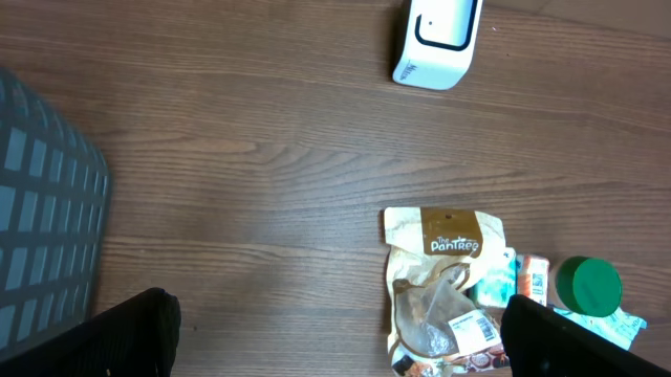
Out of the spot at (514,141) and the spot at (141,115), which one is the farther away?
spot at (514,141)
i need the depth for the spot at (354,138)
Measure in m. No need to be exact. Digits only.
0.45
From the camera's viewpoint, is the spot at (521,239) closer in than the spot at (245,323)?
Nope
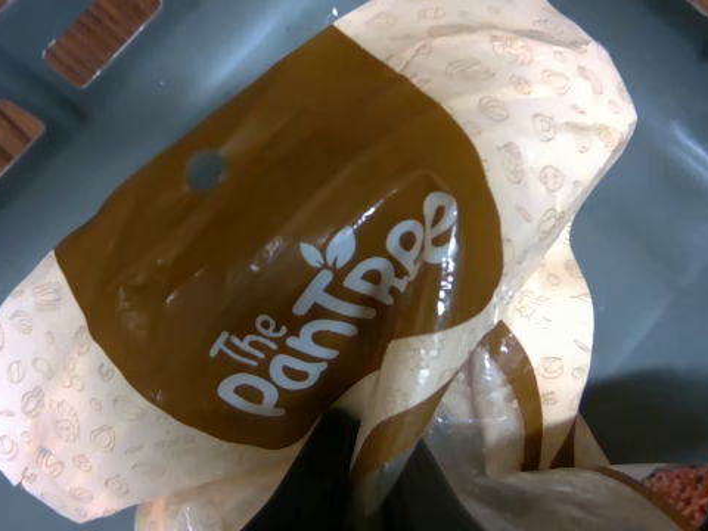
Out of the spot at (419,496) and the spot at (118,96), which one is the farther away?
spot at (118,96)
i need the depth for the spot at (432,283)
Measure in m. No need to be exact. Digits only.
0.08
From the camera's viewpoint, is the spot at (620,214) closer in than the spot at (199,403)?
Nope
